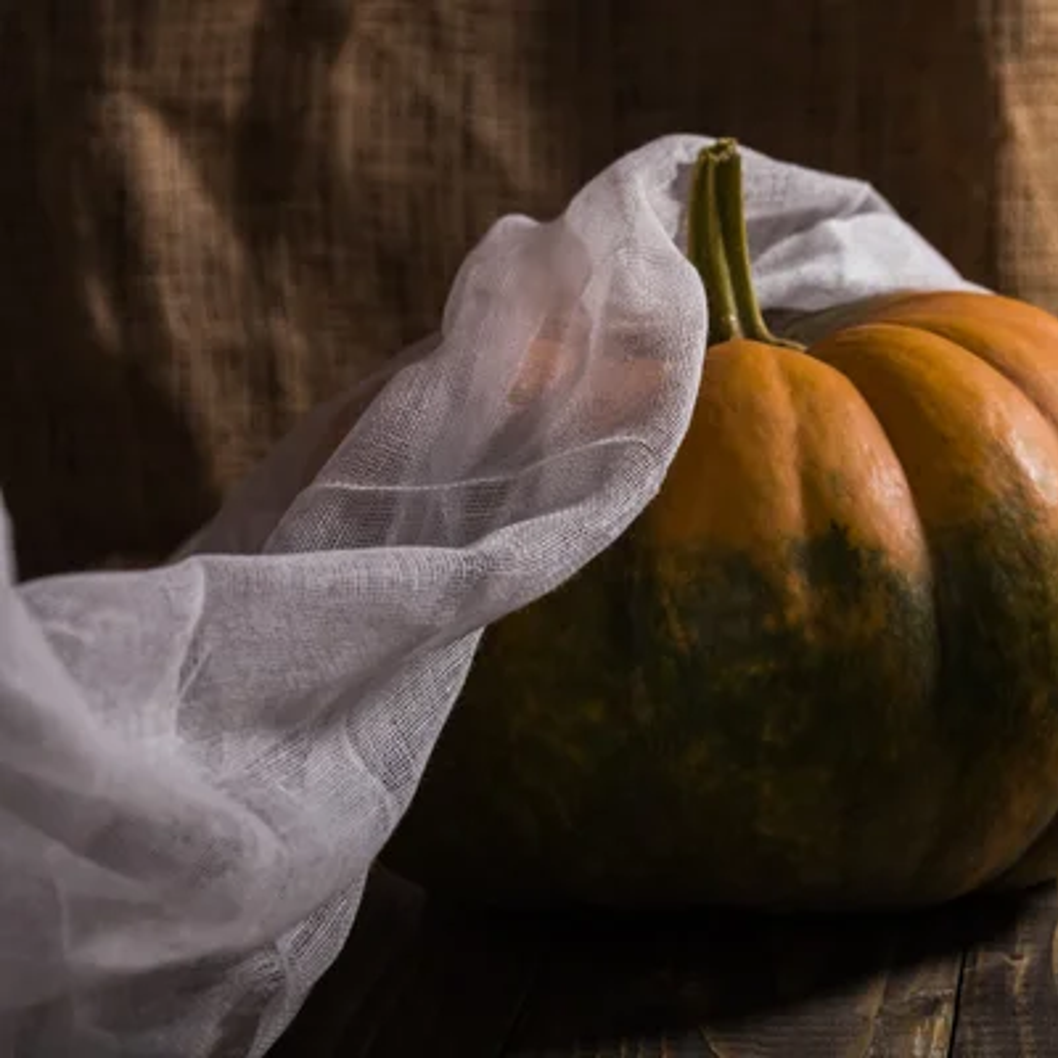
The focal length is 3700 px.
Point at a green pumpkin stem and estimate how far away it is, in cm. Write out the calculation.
Pixel: (726, 247)
Edges: (710, 146), (739, 337)
Size in the image = sqrt((739 - 710)^2 + (337 - 146)^2) = 193 px
Physical size ≈ 6.5 cm
Depth = focal length * physical size / size in the image = 3700 * 6.5 / 193 = 124.6 cm
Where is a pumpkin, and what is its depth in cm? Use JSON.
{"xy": [845, 625], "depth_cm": 114.0}
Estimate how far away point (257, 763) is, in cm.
104.5
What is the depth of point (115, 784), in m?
1.002
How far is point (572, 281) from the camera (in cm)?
122.5
